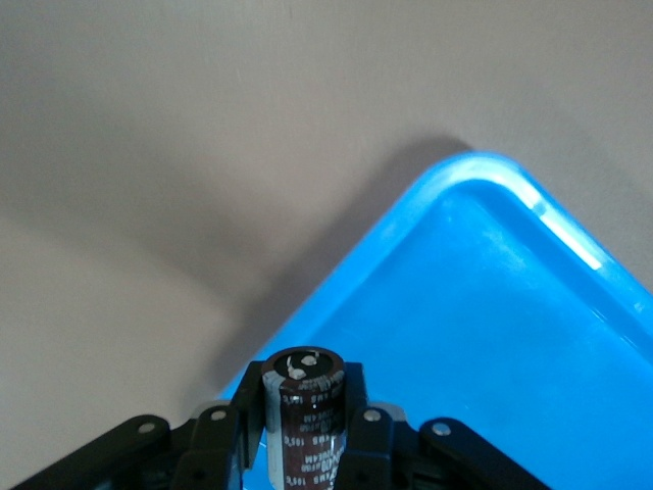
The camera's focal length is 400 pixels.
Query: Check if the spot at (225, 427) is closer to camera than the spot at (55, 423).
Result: Yes.
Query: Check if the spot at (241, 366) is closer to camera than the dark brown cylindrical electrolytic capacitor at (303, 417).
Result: No.
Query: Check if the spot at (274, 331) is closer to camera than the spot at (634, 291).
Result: No.
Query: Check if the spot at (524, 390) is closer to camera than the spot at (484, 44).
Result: No.
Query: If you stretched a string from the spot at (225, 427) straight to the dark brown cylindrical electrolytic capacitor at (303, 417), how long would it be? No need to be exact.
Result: 3 centimeters.
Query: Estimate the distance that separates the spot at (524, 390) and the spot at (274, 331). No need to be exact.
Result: 17 centimeters.
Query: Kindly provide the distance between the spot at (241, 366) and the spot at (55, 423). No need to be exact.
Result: 14 centimeters.
